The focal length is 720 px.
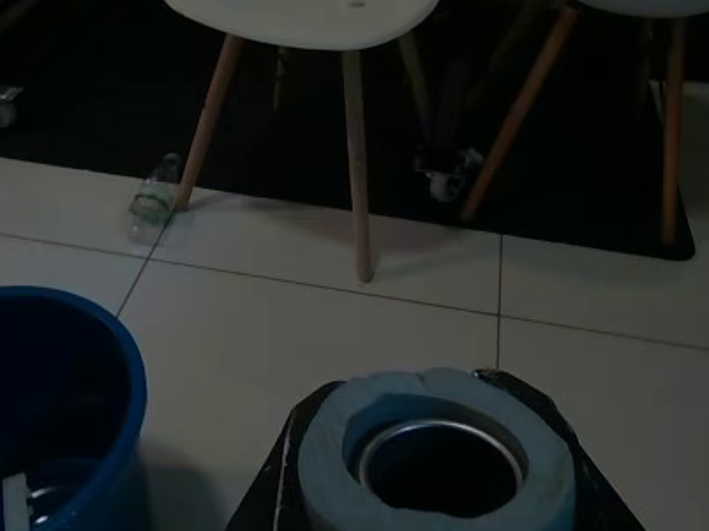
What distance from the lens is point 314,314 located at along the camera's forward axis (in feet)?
3.638

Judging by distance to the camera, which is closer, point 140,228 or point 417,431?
point 417,431

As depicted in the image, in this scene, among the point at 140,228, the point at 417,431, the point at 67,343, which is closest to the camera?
the point at 417,431

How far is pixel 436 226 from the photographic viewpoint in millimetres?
1272

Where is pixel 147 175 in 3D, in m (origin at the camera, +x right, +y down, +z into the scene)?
(-0.381, -0.163, 1.319)

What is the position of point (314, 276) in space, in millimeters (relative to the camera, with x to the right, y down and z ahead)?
(-66, 19, 1168)

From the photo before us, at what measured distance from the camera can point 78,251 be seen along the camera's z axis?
1.174 m

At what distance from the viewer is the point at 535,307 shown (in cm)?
114.7

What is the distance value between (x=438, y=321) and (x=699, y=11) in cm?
58.4

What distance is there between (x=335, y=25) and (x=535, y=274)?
0.533m

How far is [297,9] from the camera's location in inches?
38.03

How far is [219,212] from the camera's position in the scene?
1260mm

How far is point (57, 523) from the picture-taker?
22.79 inches

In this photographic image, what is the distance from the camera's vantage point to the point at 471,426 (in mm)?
70

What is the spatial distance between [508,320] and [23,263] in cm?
77.7

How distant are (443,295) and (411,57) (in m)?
0.419

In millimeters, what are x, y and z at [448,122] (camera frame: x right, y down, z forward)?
(166, -252, 1283)

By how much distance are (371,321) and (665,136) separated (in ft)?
1.897

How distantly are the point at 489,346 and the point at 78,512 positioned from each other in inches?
26.04

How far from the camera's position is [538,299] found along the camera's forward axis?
45.81 inches

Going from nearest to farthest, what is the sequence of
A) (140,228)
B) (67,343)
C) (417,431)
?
(417,431) < (67,343) < (140,228)
